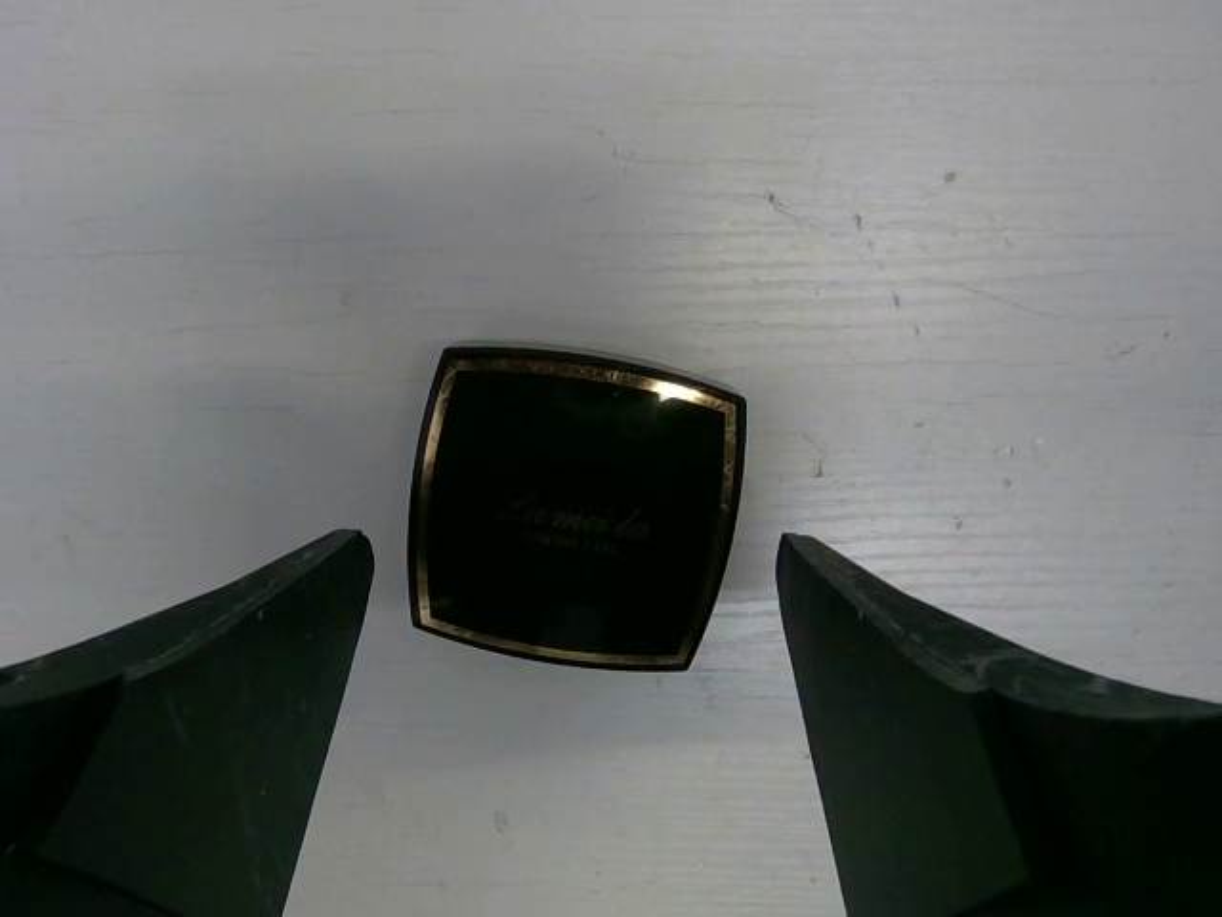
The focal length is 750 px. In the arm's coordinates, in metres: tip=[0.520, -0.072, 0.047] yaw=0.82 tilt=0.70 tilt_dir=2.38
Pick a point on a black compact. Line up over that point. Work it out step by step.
Black compact: at (573, 478)
Going straight down, the gripper lands at: (570, 542)
Offset right in the image ≈ 0.001 m
Offset up in the image ≈ 0.013 m
Image right, in the arm's axes = (cos(yaw), sin(yaw)) = (cos(0.82), sin(0.82)) = (0.682, 0.731)
Image up, in the arm's axes = (-sin(yaw), cos(yaw)) = (-0.731, 0.682)
Move = offset right × image right + offset up × image up = 0.001 × (0.682, 0.731) + 0.013 × (-0.731, 0.682) = (-0.009, 0.010) m
Target = tip + move = (0.520, -0.072) + (-0.009, 0.010) = (0.511, -0.062) m
Length of the move = √((-0.009)² + 0.010²) = 0.013 m
Already lined up (within 0.02 m)? 0.013 < 0.02, so yes
